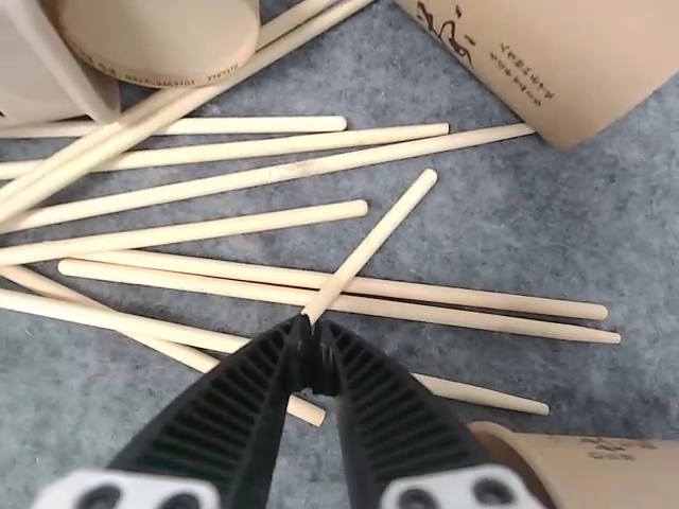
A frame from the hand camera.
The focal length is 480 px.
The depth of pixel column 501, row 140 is 18.3 cm.
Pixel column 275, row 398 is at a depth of 10.3 cm.
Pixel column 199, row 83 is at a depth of 16.3 cm.
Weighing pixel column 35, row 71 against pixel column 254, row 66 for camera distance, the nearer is pixel column 35, row 71.
